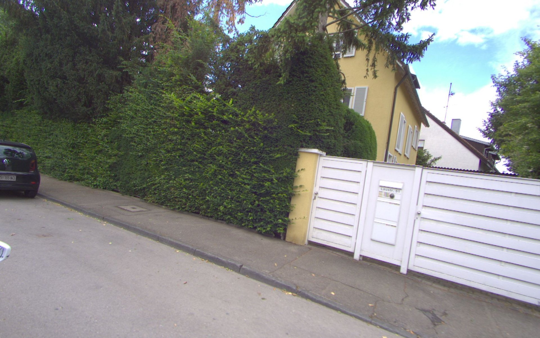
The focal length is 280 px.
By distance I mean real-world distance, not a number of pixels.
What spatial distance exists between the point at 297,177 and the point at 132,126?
6.07 metres

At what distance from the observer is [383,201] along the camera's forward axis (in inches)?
211

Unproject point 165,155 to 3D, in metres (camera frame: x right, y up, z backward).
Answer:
(-3.05, 0.58, -8.02)

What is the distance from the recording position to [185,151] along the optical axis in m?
7.70

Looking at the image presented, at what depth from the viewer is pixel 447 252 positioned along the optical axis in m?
4.81

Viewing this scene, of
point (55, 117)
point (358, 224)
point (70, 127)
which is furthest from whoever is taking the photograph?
point (55, 117)

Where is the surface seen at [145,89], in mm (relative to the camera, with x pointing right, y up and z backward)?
(-3980, 2649, -8771)

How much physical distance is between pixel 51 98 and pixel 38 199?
477 centimetres

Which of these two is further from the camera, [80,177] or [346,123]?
[80,177]

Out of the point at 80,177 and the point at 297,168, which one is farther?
the point at 80,177

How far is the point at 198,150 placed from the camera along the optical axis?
24.2ft

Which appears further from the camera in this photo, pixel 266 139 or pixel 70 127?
pixel 70 127

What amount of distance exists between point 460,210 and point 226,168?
16.0ft

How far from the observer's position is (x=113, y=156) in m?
9.58

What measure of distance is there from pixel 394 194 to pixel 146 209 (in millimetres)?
6336

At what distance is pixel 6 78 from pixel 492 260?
65.4 feet

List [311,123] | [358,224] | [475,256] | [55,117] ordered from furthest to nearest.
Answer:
1. [55,117]
2. [311,123]
3. [358,224]
4. [475,256]

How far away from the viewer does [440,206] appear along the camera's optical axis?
16.0ft

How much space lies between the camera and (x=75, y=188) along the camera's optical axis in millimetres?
9819

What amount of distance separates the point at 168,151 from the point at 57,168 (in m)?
6.81

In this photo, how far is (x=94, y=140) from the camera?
10210mm

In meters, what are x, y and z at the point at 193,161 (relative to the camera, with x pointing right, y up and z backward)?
(-2.12, 0.40, -7.56)

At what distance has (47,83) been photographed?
10237 mm
